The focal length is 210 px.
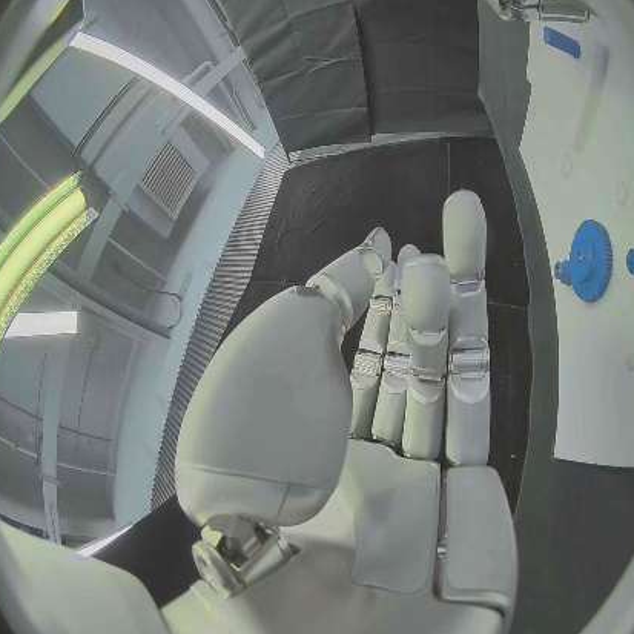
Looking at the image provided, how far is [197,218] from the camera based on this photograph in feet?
6.45

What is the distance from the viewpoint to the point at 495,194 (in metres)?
0.65

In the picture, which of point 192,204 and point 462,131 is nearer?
point 462,131

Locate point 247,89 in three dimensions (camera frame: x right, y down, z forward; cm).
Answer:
(-89.1, -223.5, 194.7)

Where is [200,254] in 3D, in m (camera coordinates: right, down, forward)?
(-1.072, -0.457, 1.729)

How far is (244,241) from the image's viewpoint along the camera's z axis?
56.59 inches

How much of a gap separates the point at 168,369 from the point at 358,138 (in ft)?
6.41

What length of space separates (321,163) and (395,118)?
20.39 inches

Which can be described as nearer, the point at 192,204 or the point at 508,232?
the point at 508,232

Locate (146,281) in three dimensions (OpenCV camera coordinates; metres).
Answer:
(-1.796, -0.292, 1.793)

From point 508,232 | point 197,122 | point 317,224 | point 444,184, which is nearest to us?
point 508,232

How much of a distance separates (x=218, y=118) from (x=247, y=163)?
1.893ft

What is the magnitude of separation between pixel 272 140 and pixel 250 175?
1.251 feet

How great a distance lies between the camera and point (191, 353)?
1389 millimetres

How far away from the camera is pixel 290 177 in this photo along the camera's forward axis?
1.35 meters

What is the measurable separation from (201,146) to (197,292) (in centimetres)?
149.0

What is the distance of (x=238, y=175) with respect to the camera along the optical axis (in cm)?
190.2

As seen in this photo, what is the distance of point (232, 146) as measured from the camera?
6.912ft

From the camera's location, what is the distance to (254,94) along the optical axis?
1922 mm

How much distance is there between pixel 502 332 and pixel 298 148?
1452mm

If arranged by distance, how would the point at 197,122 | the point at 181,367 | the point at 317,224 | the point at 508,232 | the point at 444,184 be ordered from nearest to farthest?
the point at 508,232 < the point at 444,184 < the point at 317,224 < the point at 181,367 < the point at 197,122

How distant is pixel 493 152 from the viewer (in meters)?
0.70

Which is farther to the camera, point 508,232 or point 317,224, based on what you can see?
point 317,224
